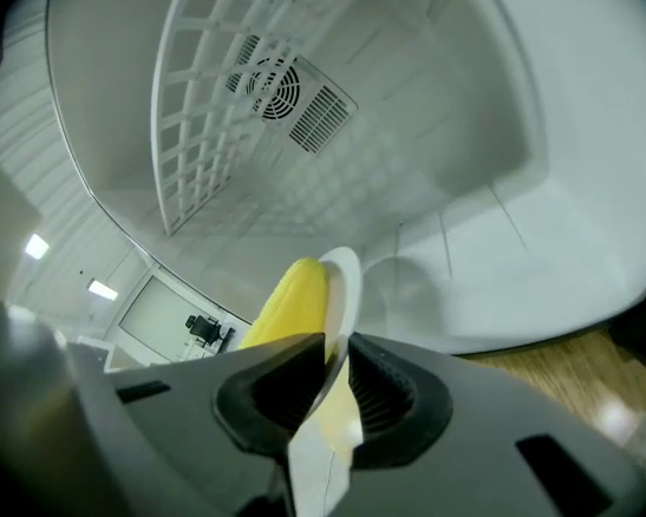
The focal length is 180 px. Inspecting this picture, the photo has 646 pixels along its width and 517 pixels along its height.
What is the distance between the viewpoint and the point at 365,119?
0.179 metres

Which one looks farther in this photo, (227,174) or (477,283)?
(227,174)

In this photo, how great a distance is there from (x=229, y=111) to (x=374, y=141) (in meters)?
0.171

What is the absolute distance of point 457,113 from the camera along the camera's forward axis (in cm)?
12.8

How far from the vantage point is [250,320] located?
25.2 centimetres

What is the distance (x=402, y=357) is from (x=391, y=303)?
0.104 m

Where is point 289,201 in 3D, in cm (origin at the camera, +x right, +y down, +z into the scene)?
(-6.3, -10.7, 32.5)

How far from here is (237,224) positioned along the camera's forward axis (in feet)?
0.933

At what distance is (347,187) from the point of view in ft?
0.860

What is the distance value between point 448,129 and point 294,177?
0.232m

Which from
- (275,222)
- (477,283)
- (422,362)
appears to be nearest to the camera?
(422,362)

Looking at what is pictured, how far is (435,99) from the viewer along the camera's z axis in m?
0.129

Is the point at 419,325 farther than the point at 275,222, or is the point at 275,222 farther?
the point at 275,222

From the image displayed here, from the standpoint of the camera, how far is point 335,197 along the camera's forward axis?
285 millimetres

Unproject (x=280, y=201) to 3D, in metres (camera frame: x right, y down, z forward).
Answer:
(-0.083, -0.110, 0.332)

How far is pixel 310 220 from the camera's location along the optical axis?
34.5 cm

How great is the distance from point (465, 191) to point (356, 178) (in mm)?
150

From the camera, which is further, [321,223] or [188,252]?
[321,223]

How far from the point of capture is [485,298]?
0.097 metres

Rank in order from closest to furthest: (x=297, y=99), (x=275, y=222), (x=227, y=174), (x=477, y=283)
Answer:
(x=477, y=283)
(x=297, y=99)
(x=227, y=174)
(x=275, y=222)

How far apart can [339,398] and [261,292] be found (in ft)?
0.630

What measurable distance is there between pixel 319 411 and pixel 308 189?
0.349 meters

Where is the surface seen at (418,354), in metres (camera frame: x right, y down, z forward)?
(0.045, 0.047, 0.074)
